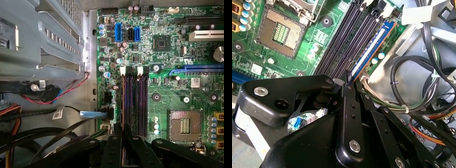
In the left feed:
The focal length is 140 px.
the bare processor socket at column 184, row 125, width roughly 0.042 metres
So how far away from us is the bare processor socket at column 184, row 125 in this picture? Depth: 0.185 metres.
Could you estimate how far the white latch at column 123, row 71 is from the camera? Looks like 0.169 metres.
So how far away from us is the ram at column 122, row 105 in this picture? That's 0.180 metres.
